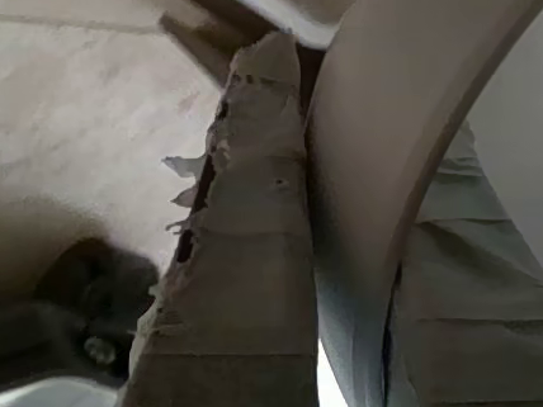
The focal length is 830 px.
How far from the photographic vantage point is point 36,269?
0.754 m

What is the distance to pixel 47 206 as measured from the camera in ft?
2.383

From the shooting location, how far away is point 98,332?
0.571m

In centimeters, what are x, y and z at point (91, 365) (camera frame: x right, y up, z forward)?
(-11.4, -10.1, 53.2)

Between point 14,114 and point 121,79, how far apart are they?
93 millimetres

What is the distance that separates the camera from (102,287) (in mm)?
601

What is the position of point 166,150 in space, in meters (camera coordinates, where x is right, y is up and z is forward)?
(-0.096, 0.050, 0.751)

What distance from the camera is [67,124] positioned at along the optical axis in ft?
2.284

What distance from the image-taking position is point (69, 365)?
517 millimetres

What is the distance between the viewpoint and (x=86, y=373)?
0.521 meters

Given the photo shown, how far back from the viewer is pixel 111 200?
0.753 metres

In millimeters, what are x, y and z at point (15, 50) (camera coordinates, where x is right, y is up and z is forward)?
(-204, 122, 643)

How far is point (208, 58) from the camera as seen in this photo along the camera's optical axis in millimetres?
549
